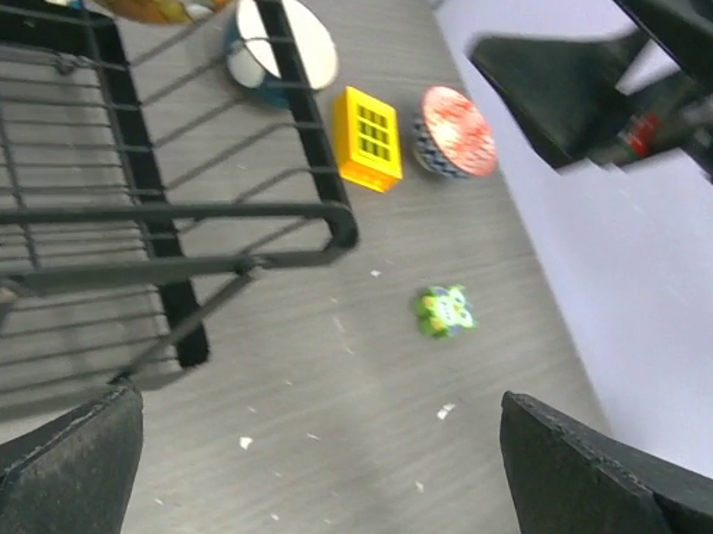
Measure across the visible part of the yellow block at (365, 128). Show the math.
True size ≈ 11.0 cm
Edges: (361, 91), (372, 190)
Size in pixels = √((372 - 361)² + (190 - 91)²) = 100 px
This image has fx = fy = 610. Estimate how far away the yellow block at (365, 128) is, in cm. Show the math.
Depth = focal length · true size / size in pixels = 610 · 11.0 / 100 = 67.1 cm
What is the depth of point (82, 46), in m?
0.469
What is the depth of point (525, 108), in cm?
30.5
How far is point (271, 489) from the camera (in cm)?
48.1
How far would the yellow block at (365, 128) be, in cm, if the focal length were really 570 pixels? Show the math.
Depth = focal length · true size / size in pixels = 570 · 11.0 / 100 = 62.7 cm
